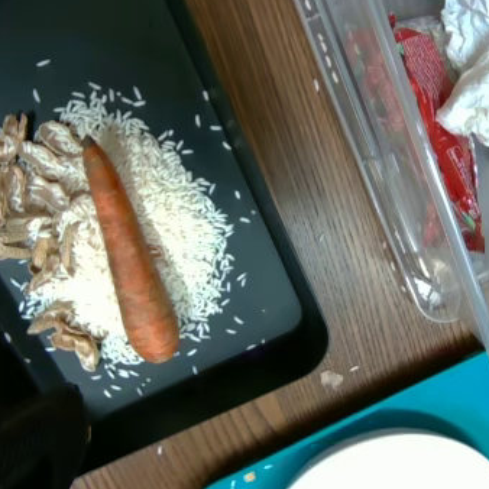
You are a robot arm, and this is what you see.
Depth-wise, along the approach, the carrot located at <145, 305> lies in front of the fingers by 0.14 meters.
To touch the black tray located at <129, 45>, the robot must shift its gripper 0.10 meters to the left, 0.06 meters up and 0.20 meters forward.
To line up with the carrot, the gripper must shift left.
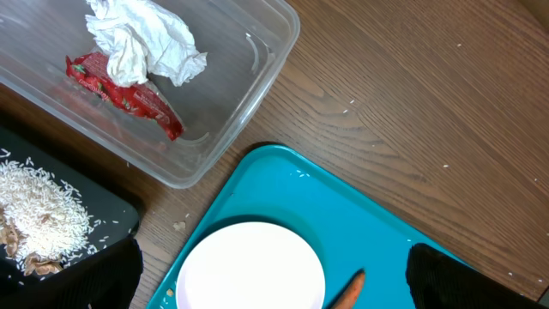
Depth-wise, along the approach, the plate located at <252, 267> lies in front of the fingers by 0.19 meters.
To touch the carrot, the robot must shift its gripper 0.11 meters to the right, 0.26 meters down and 0.18 meters forward.
To line up with the red wrapper, the gripper must shift left.
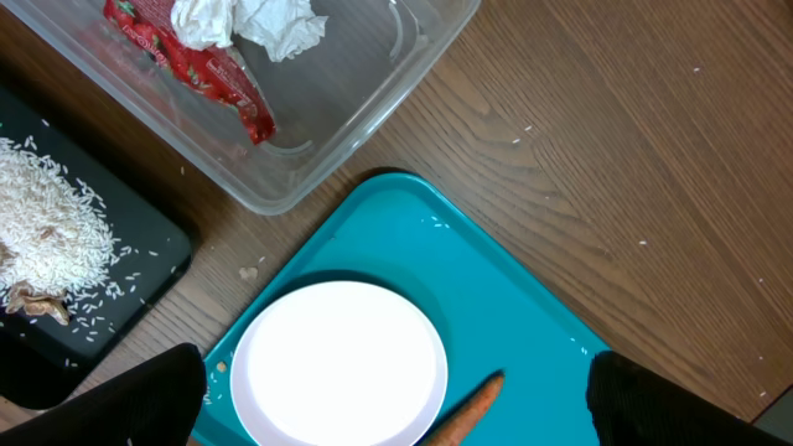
Depth-wise, along the approach, the tray located at <398, 240> lies in front of the fingers by 0.24 meters.
To touch the red wrapper, the robot must shift its gripper 0.13 meters to the left, 0.05 meters up and 0.22 meters forward.
To line up with the carrot, the gripper must shift right.
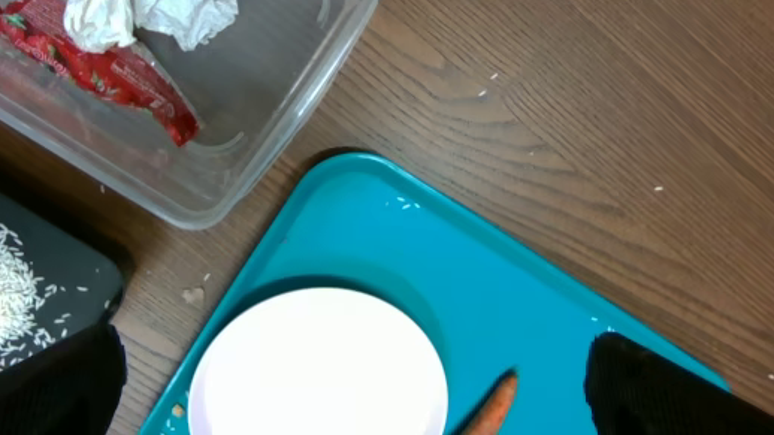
Depth-wise, along the approach, the red wrapper lies in front of the fingers by 0.22 meters.
To line up with the tray located at <371, 235>, the gripper must shift right.
